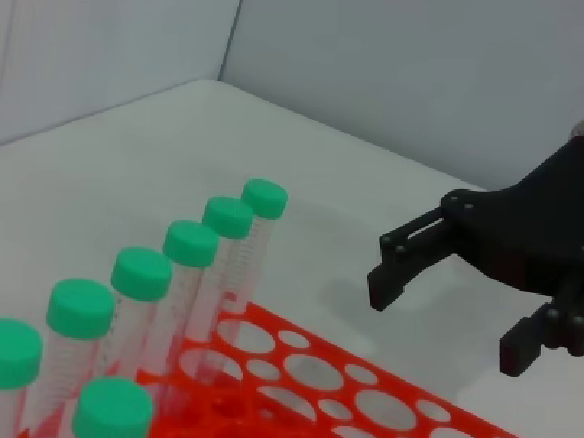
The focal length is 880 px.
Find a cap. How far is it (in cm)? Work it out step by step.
Position in the image: (114, 412)
Edges: (77, 406), (149, 424)
Span in the image = sqrt((149 - 77)^2 + (424 - 406)^2) = 74 px
Physical span: about 1.9 cm
Depth = focal length * physical span / span in the image = 880 * 1.9 / 74 = 22.6 cm
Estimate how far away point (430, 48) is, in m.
0.852
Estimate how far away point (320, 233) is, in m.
0.669
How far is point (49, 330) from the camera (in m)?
0.282
